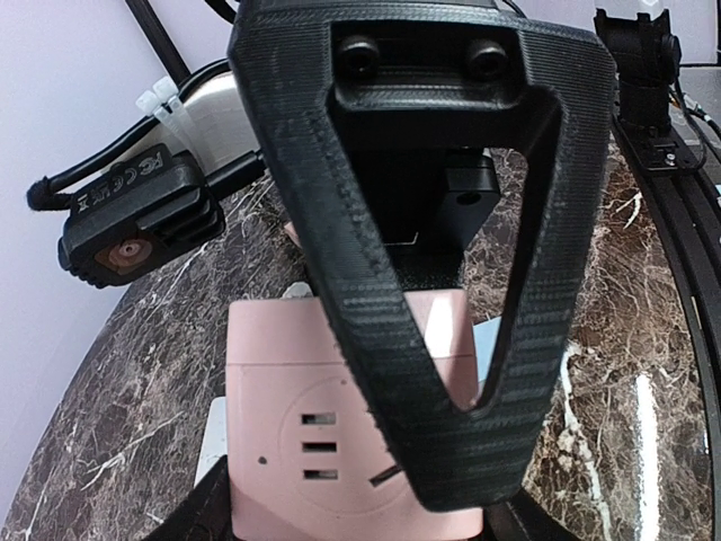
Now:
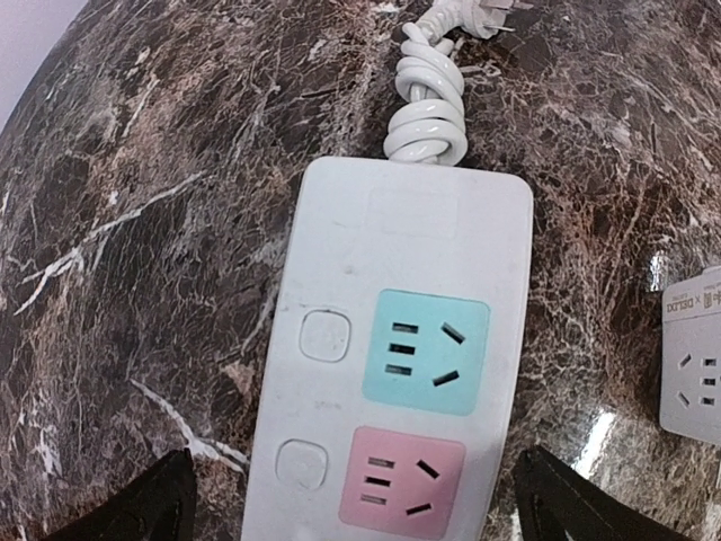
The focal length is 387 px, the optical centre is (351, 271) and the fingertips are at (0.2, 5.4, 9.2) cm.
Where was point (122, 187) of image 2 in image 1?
[144, 421]
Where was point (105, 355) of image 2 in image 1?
[134, 503]
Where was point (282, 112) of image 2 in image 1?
[215, 379]
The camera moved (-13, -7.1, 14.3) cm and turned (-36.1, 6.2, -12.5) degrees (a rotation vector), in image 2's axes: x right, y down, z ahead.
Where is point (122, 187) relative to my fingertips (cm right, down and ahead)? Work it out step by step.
Same point in image 1: (144, 421)
Lens distortion: too large to triangulate
Depth ≈ 18.5 cm
Right of the camera ≈ -12.7 cm
Down from the camera ≈ -4.7 cm
From the fingertips = (right, down, depth) - fingertips = (-12.7, -4.7, 18.5) - (0.2, 5.4, 9.2) = (-12.9, -10.1, 9.3) cm
Between the fingers? no
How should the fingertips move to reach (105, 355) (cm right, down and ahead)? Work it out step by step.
Same point in image 1: (134, 503)
Lens distortion: too large to triangulate
Depth ≈ 16.6 cm
Right of the camera ≈ -12.5 cm
Down from the camera ≈ 4.2 cm
From the fingertips = (right, down, depth) - fingertips = (-12.5, 4.2, 16.6) - (0.2, 5.4, 9.2) = (-12.7, -1.2, 7.4) cm
Between the fingers? no
